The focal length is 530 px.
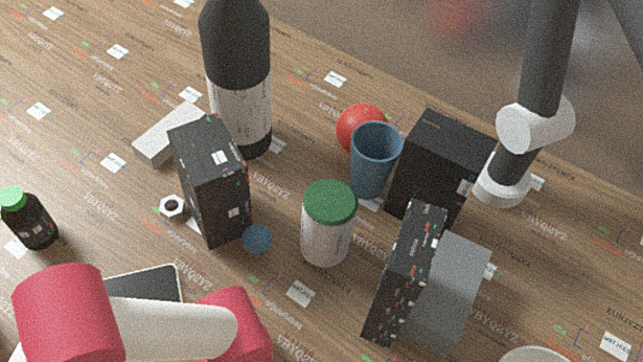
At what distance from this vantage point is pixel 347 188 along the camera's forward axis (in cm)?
64.4

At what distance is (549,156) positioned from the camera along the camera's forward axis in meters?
0.849

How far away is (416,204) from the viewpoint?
0.545m

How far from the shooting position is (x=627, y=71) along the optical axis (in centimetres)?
69.2

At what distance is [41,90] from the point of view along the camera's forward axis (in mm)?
859

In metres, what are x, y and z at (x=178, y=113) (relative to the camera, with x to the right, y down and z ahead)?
(-0.224, -0.105, 0.812)

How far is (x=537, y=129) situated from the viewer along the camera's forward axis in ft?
2.151

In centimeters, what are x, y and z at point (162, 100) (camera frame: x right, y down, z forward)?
(-26.4, -13.3, 86.3)

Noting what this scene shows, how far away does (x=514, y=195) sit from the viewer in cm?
76.3

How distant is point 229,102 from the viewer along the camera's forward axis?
2.285 feet

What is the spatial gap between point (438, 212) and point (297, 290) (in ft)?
0.795

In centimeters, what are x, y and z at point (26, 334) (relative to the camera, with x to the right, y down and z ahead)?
(-20.6, 10.7, 35.9)

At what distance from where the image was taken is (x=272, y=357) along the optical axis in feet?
2.076
